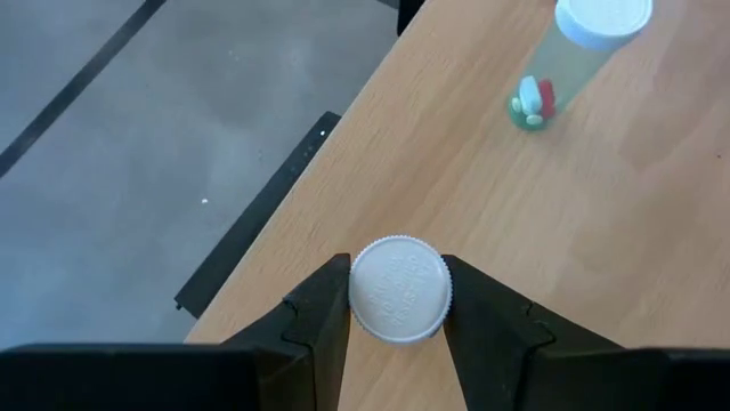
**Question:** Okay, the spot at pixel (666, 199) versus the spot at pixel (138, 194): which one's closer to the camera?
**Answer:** The spot at pixel (666, 199), I think.

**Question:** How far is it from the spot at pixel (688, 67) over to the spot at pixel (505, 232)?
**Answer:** Estimated: 11.4 centimetres.

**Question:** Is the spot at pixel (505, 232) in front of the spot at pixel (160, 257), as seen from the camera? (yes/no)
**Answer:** Yes

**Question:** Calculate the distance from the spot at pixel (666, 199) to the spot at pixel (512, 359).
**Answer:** Somewhere around 13.5 centimetres.

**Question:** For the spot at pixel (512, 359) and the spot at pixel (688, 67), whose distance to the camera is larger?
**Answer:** The farther one is the spot at pixel (688, 67).

